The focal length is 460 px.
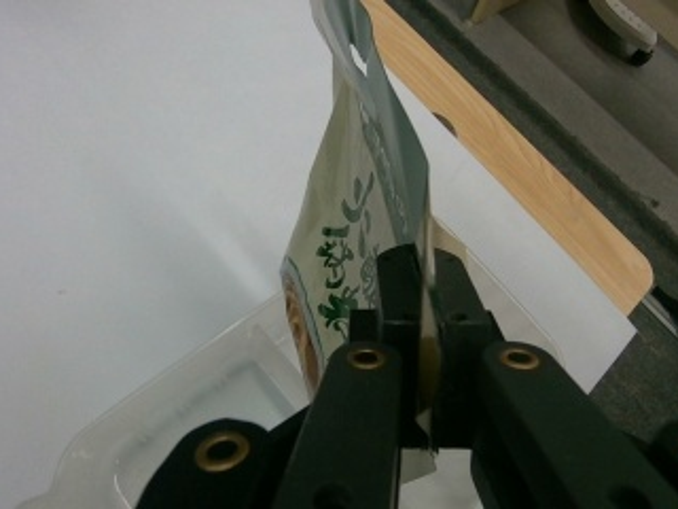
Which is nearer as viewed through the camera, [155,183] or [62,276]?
[62,276]

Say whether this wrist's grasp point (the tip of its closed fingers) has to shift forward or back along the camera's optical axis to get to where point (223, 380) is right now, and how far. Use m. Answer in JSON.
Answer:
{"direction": "forward", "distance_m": 0.185}

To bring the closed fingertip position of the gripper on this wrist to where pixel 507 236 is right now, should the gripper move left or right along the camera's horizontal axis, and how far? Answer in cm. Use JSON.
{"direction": "right", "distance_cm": 12.8}

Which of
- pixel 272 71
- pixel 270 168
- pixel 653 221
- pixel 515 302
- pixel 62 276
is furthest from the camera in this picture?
pixel 653 221

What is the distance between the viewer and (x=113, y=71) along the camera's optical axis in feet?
1.26

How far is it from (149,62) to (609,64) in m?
1.69

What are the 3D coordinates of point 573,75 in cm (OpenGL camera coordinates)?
(79.2, 60.6, -149.1)

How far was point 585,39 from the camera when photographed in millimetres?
1594

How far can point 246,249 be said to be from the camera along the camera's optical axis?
33.8 centimetres

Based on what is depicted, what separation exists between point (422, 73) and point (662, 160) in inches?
51.99

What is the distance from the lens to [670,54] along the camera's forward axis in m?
1.65

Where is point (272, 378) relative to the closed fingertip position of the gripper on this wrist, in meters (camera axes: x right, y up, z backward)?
(-0.060, -0.074, -0.191)

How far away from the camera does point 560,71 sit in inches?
58.51

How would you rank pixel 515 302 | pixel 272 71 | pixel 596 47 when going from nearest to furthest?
pixel 515 302
pixel 272 71
pixel 596 47

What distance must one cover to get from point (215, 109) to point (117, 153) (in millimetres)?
83

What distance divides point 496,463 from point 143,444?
25.8 cm

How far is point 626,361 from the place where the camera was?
3.579 feet

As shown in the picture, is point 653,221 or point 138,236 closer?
point 138,236

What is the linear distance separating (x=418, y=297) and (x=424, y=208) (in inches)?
0.73

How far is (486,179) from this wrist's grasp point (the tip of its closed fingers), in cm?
32.7

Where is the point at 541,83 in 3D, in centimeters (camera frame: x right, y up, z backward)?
(65.7, 55.4, -144.1)

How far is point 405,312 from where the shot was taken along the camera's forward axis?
82 mm

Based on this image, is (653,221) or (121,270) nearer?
(121,270)

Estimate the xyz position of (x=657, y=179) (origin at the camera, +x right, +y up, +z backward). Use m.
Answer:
(0.994, 0.235, -1.354)

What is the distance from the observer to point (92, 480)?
26.0 cm

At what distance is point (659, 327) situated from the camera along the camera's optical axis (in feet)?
3.77

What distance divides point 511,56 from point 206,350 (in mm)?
1546
